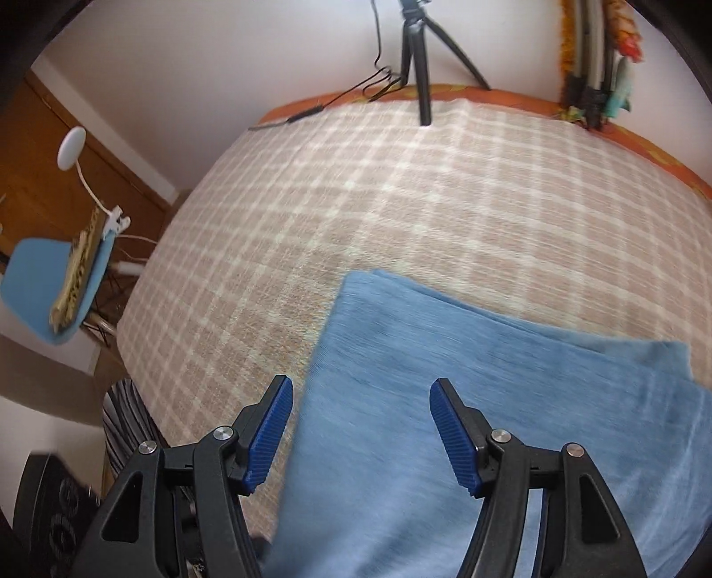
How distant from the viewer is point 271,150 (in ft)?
1.25

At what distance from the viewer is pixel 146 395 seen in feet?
0.89

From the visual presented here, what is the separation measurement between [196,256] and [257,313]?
17.7 centimetres

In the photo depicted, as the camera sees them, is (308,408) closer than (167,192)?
Yes

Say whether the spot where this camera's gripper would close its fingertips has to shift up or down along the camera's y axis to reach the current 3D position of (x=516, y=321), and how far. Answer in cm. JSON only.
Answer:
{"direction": "up", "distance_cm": 2.6}

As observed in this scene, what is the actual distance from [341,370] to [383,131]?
0.975 feet

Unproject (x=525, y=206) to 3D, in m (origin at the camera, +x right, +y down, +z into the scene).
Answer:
(0.151, -0.091, 0.200)

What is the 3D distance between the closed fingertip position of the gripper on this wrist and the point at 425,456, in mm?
76

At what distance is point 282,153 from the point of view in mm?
362

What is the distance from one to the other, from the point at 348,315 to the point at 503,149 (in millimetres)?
246

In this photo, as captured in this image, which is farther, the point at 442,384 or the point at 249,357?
the point at 249,357

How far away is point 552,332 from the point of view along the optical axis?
15.6 cm

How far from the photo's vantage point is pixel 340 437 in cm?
17.0

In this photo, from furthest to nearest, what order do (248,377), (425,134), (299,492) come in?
1. (425,134)
2. (248,377)
3. (299,492)

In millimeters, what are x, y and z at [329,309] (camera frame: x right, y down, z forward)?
(-23, 2, 222)

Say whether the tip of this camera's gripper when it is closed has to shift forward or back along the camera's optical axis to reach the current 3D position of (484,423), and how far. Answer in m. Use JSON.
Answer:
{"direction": "back", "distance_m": 0.050}

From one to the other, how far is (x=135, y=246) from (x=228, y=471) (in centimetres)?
156.1

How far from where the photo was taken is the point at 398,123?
297mm

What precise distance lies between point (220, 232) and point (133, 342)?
236 mm

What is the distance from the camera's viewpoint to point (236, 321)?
0.25 meters

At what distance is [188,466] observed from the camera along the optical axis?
0.06 meters

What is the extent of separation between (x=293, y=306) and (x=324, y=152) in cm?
22.0

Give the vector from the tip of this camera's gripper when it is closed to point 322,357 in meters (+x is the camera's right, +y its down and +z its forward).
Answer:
(-0.027, 0.000, 0.067)

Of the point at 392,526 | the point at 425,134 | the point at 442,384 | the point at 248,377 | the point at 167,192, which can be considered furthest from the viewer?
the point at 167,192

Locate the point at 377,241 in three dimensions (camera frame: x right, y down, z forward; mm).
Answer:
(17, -57, 233)

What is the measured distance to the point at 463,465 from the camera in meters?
0.07

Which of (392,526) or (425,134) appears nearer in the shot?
(392,526)
